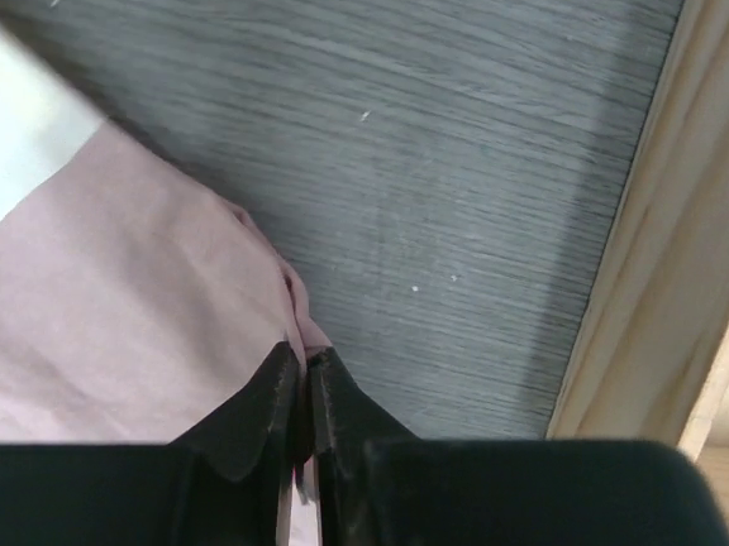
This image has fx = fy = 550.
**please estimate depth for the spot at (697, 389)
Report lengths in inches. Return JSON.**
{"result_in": 5}

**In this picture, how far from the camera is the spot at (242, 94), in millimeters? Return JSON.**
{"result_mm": 139}

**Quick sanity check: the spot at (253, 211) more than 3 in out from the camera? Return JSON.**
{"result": true}

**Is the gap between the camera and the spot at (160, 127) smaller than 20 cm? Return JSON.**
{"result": true}

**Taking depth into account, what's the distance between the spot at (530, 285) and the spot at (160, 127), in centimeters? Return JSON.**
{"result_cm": 11}

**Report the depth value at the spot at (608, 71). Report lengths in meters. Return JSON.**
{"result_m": 0.15}

